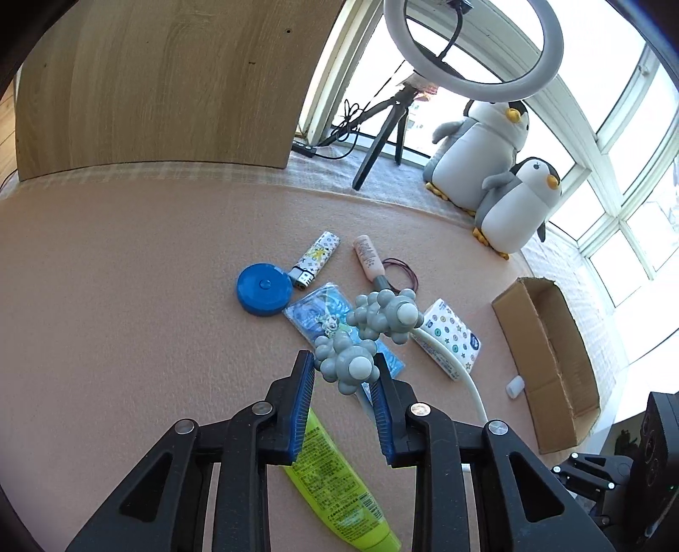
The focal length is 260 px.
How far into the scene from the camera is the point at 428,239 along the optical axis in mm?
377

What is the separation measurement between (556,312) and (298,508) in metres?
0.500

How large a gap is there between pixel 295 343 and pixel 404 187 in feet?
1.230

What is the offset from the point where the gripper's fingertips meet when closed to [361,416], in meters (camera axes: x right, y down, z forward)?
(0.017, 0.070, 0.068)

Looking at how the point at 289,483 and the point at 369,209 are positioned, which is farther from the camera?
the point at 369,209

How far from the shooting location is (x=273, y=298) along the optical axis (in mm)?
217

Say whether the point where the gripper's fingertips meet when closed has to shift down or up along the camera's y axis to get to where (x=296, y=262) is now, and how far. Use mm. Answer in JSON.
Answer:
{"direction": "up", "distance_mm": 63}

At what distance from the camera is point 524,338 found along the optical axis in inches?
11.37

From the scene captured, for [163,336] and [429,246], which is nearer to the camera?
[163,336]

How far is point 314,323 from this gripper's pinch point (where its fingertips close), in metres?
0.097

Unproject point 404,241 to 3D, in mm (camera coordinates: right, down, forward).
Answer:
(89, -66, 351)

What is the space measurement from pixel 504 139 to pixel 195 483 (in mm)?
595

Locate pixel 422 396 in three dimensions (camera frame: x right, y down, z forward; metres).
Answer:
(0.079, 0.103, 0.228)

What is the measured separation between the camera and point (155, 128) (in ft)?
0.787

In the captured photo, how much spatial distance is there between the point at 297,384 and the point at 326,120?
447 mm

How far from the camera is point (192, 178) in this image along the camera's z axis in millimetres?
282

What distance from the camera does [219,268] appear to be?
22.8 centimetres

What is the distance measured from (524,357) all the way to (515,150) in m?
0.415

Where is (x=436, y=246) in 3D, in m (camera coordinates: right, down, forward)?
(0.147, -0.066, 0.376)

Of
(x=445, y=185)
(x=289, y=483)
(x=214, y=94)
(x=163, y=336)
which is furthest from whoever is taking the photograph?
(x=445, y=185)

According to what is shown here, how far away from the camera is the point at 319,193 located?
1.123 ft

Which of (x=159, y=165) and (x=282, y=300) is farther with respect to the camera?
(x=159, y=165)

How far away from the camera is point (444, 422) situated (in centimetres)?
6.7

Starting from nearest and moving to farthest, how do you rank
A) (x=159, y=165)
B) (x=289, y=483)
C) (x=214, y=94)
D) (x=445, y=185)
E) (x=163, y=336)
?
(x=289, y=483) → (x=163, y=336) → (x=214, y=94) → (x=159, y=165) → (x=445, y=185)

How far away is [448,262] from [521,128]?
0.335 m

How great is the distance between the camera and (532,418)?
25.8cm

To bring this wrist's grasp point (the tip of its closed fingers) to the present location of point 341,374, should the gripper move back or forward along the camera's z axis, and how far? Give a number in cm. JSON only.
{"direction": "back", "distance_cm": 3.7}
